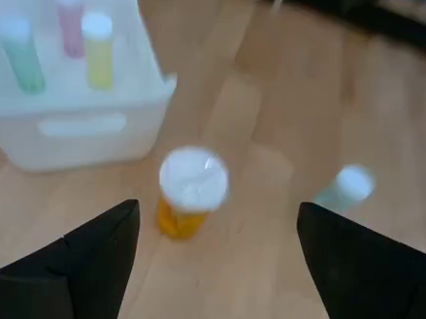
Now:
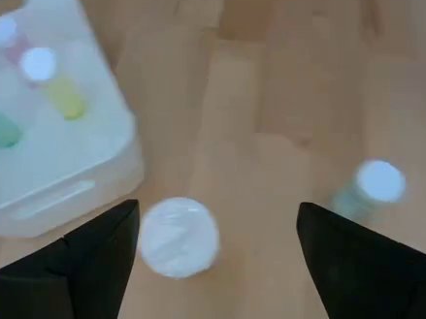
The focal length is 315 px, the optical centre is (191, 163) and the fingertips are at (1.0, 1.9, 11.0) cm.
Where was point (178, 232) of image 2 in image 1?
[197, 172]
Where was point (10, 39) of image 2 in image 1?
[76, 3]
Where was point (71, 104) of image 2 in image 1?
[104, 70]
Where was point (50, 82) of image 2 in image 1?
[101, 43]
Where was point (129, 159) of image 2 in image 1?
[160, 114]
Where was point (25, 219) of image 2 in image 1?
[47, 136]
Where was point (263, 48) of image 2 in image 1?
[267, 86]
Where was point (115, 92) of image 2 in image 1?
[155, 62]
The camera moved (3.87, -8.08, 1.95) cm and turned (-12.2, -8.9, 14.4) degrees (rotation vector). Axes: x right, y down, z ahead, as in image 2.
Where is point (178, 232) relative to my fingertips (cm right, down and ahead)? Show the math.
Match in image 1: (197, 172)
Lens distortion: small
Corrected for the turn = (197, 172) rotated by (12.2, 8.9, -14.4) degrees = (240, 96)
Parallax in y = 96 - 232 = -136 px
Pixels from centre = 96 - 163 = -67 px
Depth = (focal length · move down - pixels from centre · move ahead) / parallax = (315 · (-8.08) - (-67) · 1.95) / (-136) = (-2545.2 - (-130.65)) / (-136) = -2414.55 / (-136) = 17.8 cm
Right of the camera = (x - centre x) · depth / focal length = (178 - 191) · 17.8 / 315 = -0.7 cm
Down from the camera = (y - centre y) · depth / focal length = (232 - 163) · 17.8 / 315 = 3.9 cm
From the fingertips = (right, down, depth) - fingertips = (-0.7, 3.9, 17.8) - (1.0, 1.9, 11.0) = (-1.7, 2.0, 6.8) cm
Between the fingers? no
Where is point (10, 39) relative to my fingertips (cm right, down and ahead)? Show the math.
Match in image 1: (76, 3)
Lens distortion: small
Corrected for the turn = (76, 3) rotated by (12.2, 8.9, -14.4) degrees = (71, -47)
Parallax in y = -47 - 39 = -86 px
Pixels from centre = -47 - 163 = -210 px
Depth = (focal length · move down - pixels from centre · move ahead) / parallax = (315 · (-8.08) - (-210) · 1.95) / (-86) = (-2545.2 - (-409.5)) / (-86) = -2135.7 / (-86) = 24.8 cm
Right of the camera ≈ -14.4 cm
Down from the camera ≈ -9.9 cm
From the fingertips = (right, down, depth) - fingertips = (-14.4, -9.9, 24.8) - (1.0, 1.9, 11.0) = (-15.4, -11.8, 13.8) cm
Between the fingers? no
